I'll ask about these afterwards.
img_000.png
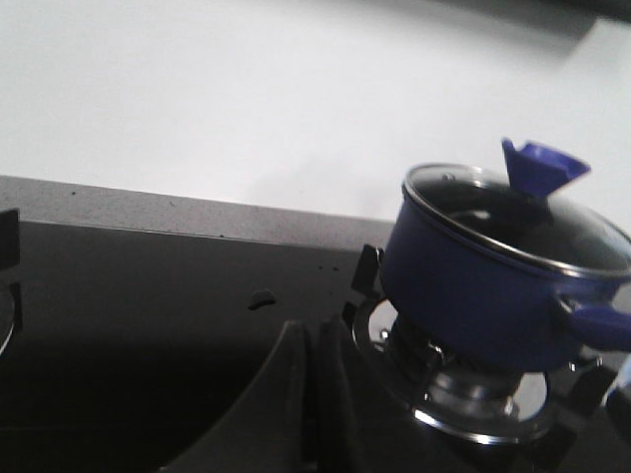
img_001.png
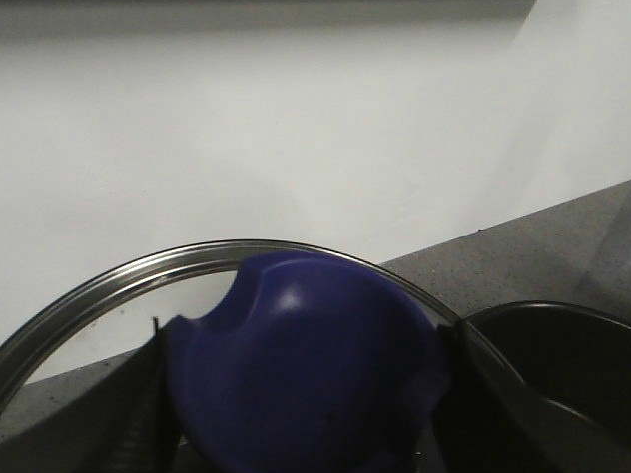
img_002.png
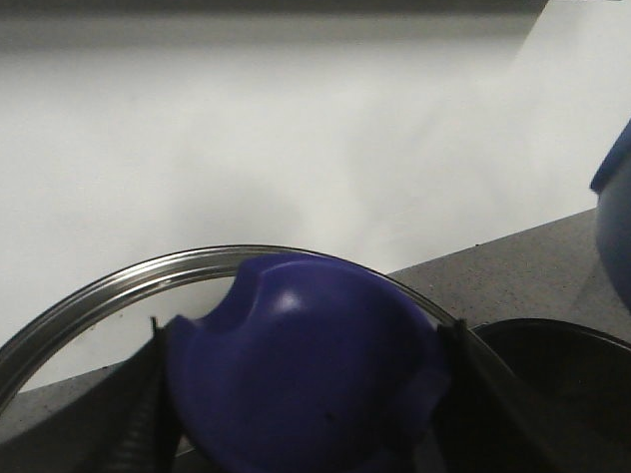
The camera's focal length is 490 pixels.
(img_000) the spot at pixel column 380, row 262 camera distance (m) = 0.435
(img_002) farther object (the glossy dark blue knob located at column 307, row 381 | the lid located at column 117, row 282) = lid
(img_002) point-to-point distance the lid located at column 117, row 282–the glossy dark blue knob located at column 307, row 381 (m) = 0.097
